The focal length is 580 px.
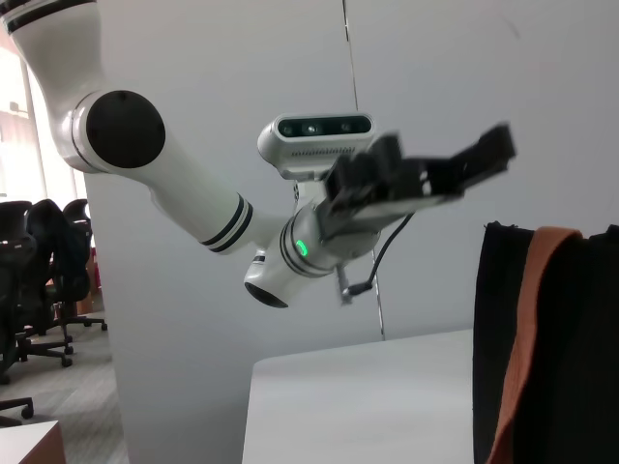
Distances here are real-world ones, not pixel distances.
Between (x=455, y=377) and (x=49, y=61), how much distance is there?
0.518 meters

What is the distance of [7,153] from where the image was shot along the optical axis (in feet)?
13.539

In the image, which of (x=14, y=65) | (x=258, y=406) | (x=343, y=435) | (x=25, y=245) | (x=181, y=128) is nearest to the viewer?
(x=343, y=435)

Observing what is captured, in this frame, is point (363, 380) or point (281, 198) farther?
point (281, 198)

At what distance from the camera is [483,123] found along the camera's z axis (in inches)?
33.52

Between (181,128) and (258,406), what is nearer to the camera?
(258,406)

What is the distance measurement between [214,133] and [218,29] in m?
0.142

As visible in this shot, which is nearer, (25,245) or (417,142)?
(417,142)

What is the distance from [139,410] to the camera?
850mm

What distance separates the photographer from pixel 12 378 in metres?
3.533

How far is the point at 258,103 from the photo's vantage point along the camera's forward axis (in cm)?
82.5

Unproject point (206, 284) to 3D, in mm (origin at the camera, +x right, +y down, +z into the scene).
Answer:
(-157, 74, 841)

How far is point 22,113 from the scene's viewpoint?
4.311 meters

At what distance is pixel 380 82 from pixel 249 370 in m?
0.456

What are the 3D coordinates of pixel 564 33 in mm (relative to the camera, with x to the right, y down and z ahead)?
(355, -286, 846)

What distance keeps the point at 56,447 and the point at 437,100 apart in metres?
0.951

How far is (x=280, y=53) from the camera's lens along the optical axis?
0.821 metres

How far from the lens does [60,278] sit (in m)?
4.051

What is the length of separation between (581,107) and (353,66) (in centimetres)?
33.7

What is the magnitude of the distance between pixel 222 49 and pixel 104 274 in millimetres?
356

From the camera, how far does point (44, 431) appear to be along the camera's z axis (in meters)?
1.126

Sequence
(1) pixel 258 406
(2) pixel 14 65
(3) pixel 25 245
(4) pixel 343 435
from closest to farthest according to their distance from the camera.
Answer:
(4) pixel 343 435
(1) pixel 258 406
(3) pixel 25 245
(2) pixel 14 65

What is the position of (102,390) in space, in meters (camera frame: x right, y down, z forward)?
(-1.136, 0.834, 3.135)
